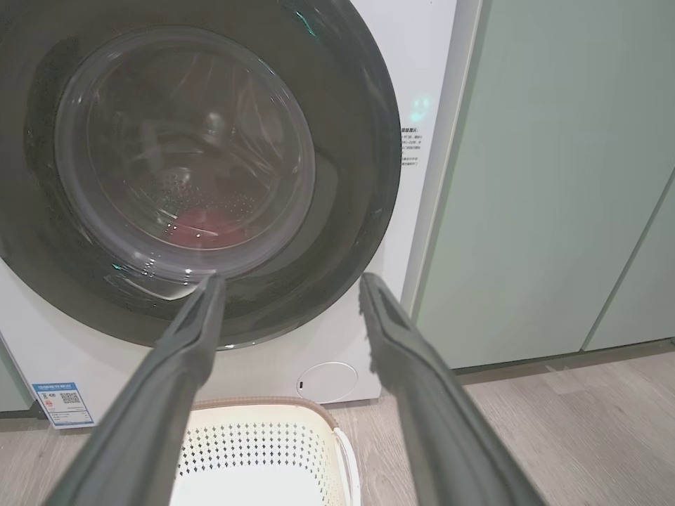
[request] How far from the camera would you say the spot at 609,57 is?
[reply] ~453 millimetres
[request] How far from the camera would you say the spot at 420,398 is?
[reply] ~68 millimetres
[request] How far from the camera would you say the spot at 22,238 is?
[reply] ~349 millimetres
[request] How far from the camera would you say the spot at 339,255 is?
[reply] ~450 millimetres
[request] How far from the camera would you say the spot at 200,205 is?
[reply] ~441 millimetres
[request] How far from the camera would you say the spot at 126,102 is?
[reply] ~353 millimetres
